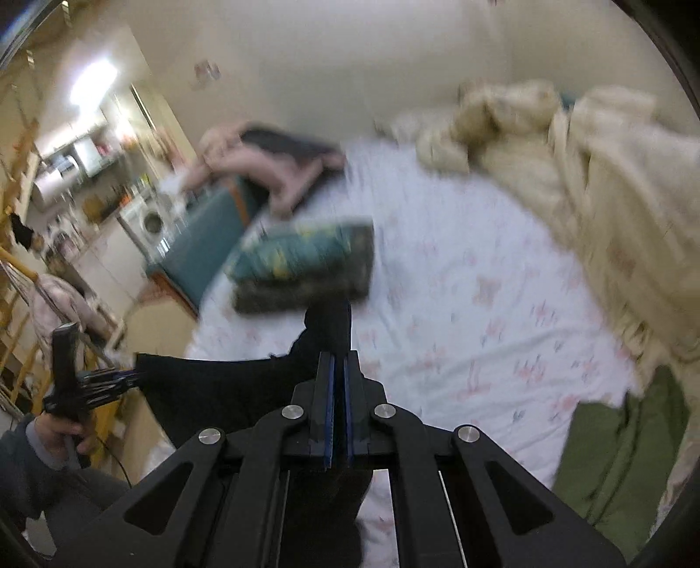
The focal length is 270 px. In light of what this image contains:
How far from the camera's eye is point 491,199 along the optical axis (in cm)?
61.5

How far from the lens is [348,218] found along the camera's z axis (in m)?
0.784

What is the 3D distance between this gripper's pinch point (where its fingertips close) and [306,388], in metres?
0.039

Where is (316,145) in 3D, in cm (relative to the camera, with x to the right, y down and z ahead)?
(-10.6, -66.5, 110.4)

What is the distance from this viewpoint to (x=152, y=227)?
232.5 centimetres

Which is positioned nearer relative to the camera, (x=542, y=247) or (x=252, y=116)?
(x=542, y=247)

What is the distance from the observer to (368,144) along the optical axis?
4.305ft

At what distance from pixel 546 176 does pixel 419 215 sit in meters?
0.369

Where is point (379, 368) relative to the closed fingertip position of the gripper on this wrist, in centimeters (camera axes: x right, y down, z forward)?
(6.2, 8.9, 29.0)

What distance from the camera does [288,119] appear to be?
132.0cm

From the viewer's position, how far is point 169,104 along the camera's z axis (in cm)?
118.7

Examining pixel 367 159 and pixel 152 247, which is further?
pixel 152 247

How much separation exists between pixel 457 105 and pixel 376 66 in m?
0.492

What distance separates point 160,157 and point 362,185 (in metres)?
2.777

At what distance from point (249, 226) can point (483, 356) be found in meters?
0.907

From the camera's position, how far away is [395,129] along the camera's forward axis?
3.722 ft

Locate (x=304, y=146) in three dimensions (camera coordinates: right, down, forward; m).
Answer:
(-0.155, -0.640, 1.067)

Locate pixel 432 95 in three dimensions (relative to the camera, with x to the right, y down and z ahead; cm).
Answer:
(51.3, -107.7, 113.0)

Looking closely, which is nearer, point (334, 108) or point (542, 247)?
point (542, 247)

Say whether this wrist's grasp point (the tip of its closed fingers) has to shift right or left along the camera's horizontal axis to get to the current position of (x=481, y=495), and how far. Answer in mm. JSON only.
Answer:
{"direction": "right", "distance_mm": 32}

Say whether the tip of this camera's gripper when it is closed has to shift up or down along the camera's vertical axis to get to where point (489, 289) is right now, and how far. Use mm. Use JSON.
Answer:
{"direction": "up", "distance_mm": 39}

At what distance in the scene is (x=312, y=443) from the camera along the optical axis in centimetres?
6.7

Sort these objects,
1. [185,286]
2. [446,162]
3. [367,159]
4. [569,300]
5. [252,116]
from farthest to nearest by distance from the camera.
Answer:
[252,116] → [367,159] → [446,162] → [185,286] → [569,300]

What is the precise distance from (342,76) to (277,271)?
1.260 metres

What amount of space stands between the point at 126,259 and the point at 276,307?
2466mm

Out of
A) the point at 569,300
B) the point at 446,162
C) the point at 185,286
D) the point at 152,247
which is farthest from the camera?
the point at 152,247

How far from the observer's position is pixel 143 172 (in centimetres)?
221.3
